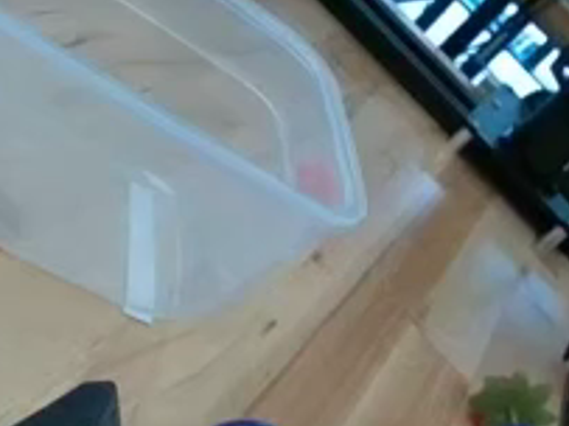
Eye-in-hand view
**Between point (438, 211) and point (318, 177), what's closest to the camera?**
Point (318, 177).

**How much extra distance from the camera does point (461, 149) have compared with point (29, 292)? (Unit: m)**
0.450 m.

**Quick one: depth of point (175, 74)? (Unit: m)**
0.387 m.

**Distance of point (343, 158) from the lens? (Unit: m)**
0.327 m.

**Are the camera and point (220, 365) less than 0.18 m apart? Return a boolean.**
False

